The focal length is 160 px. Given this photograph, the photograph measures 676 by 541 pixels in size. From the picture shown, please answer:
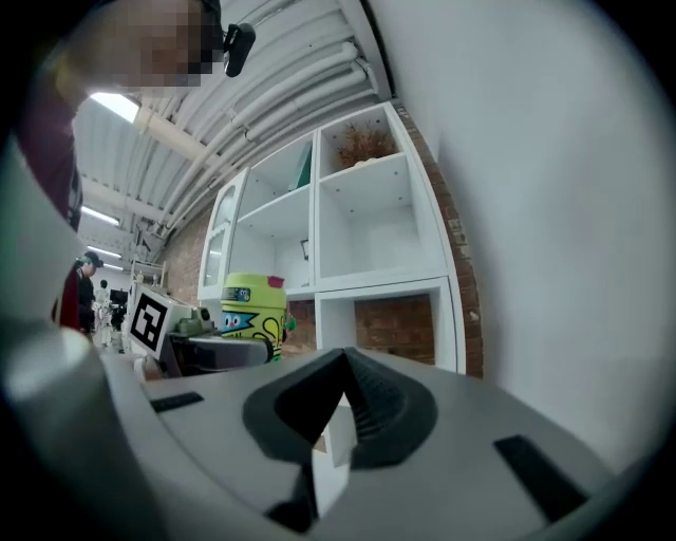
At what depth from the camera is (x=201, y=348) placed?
11.7 centimetres

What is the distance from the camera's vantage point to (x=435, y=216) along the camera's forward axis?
11.60 inches

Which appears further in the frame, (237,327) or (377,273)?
(377,273)

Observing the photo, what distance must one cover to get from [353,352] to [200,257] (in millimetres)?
2064

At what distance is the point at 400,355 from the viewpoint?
546mm

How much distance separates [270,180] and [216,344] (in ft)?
2.95

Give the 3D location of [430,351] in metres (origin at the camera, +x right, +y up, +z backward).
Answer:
(0.327, -0.303, -0.505)

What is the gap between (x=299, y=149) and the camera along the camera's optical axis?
61.0 cm

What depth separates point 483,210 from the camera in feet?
1.24

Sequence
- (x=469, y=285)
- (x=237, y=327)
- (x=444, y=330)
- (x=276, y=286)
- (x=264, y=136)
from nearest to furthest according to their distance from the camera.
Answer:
(x=237, y=327) < (x=276, y=286) < (x=444, y=330) < (x=469, y=285) < (x=264, y=136)

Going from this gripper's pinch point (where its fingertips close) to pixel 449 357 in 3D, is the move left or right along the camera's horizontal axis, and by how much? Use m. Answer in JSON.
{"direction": "right", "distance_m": 0.201}

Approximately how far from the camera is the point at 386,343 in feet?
1.90

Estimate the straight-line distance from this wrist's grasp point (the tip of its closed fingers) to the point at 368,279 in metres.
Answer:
0.23

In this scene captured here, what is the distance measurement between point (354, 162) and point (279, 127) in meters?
1.01

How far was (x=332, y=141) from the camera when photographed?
1.857 ft

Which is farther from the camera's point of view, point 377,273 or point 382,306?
point 382,306

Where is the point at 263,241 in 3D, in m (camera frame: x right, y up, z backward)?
(-0.383, 0.136, -0.732)

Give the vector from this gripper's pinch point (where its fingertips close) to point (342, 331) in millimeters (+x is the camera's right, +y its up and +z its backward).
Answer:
(11, -127, -338)

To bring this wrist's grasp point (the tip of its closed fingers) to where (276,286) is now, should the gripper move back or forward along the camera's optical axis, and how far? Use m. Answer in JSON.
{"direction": "forward", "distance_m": 0.078}

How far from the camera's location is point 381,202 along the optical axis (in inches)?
21.77

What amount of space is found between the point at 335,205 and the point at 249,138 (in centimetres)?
121.7

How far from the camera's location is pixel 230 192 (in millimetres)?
705

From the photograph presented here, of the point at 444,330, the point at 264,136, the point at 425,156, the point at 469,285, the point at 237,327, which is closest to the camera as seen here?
the point at 237,327

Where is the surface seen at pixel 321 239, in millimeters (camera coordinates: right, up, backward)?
(-52, 78, -409)

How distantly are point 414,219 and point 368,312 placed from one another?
1.323ft

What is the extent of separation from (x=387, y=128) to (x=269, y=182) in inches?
25.60
